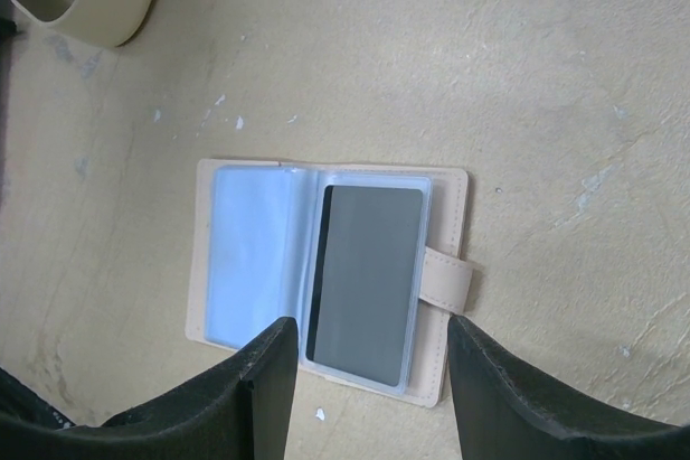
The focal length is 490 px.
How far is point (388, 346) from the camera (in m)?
0.21
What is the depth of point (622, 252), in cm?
18.1
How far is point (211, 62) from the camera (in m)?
0.28
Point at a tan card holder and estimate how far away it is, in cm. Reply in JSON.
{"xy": [451, 280], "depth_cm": 20.3}
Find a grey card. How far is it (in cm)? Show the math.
Pixel: (364, 280)
Edge pixels: (354, 374), (376, 186)
Size in the image = sqrt((376 - 354)^2 + (374 - 186)^2) = 189 px
True size ≈ 8.6 cm
Depth = focal length * true size / size in the image = 490 * 8.6 / 189 = 22.3 cm
